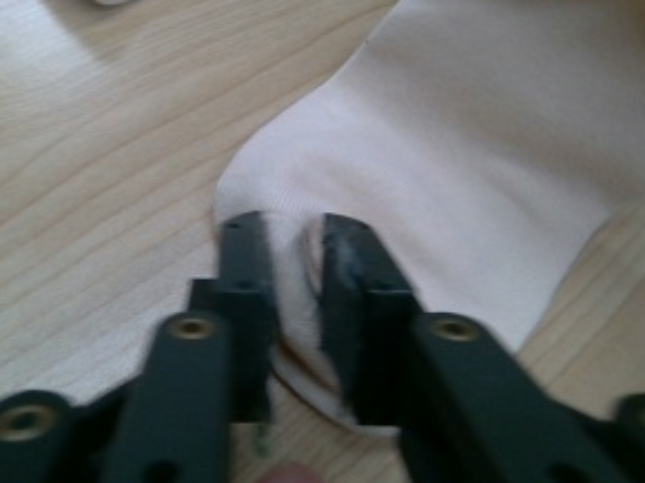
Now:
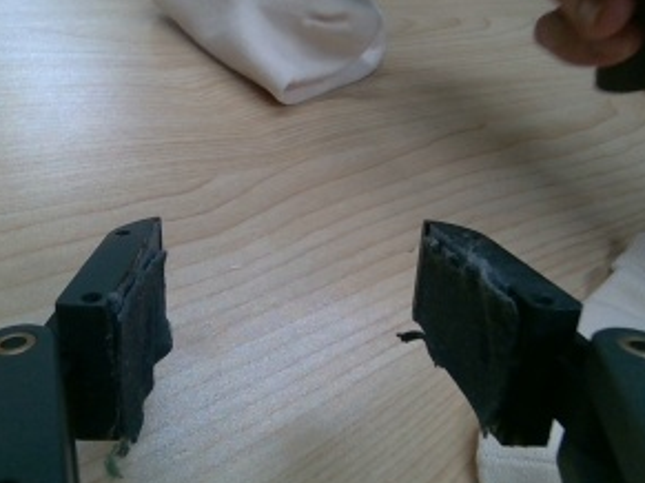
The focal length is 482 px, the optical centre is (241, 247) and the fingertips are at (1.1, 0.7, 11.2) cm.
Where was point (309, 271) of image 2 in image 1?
[86, 284]
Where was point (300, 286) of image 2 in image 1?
[68, 312]
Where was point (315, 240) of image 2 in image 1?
[105, 233]
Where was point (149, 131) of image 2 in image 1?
out of view
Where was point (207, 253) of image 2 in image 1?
out of view
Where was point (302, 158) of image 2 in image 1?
[110, 104]
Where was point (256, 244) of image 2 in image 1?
[13, 257]
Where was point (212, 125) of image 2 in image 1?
out of view
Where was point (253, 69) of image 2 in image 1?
out of view
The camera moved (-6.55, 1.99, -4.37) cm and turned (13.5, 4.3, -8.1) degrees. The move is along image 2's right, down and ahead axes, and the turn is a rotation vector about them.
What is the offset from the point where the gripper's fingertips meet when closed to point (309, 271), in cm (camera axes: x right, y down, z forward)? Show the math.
Match in image 1: (86, 284)
Lens distortion: small
Without the rotation = (86, 284) rotated by (-13.5, -4.3, 8.1) degrees = (25, 378)
Disparity in x = 25 - 309 = -284 px
Pixels from centre = 25 - 241 = -216 px
Depth = (focal length × move right - pixels from centre × move ahead) / disparity = (482 × (-6.55) - (-216) × (-4.37)) / (-284) = (-3157.1 - 943.92) / (-284) = -4101.02 / (-284) = 14.4 cm
Right of the camera = (x - centre x) × depth / focal length = (309 - 241) × 14.4 / 482 = 2.0 cm
Down from the camera = (y - centre y) × depth / focal length = (271 - 247) × 14.4 / 482 = 0.7 cm
From the fingertips = (right, down, depth) - fingertips = (2.0, 0.7, 14.4) - (1.1, 0.7, 11.2) = (0.9, 0.0, 3.2) cm
Between the fingers? no
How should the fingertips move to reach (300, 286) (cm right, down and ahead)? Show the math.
Match in image 1: (68, 312)
Lens distortion: small
Without the rotation = (68, 312) rotated by (-13.5, -4.3, 8.1) degrees = (-2, 407)
Disparity in x = -2 - 300 = -302 px
Pixels from centre = -2 - 241 = -243 px
Depth = (focal length × move right - pixels from centre × move ahead) / disparity = (482 × (-6.55) - (-243) × (-4.37)) / (-302) = (-3157.1 - 1061.91) / (-302) = -4219.01 / (-302) = 14.0 cm
Right of the camera = (x - centre x) × depth / focal length = (300 - 241) × 14.0 / 482 = 1.7 cm
Down from the camera = (y - centre y) × depth / focal length = (286 - 247) × 14.0 / 482 = 1.1 cm
From the fingertips = (right, down, depth) - fingertips = (1.7, 1.1, 14.0) - (1.1, 0.7, 11.2) = (0.6, 0.4, 2.8) cm
Between the fingers? no
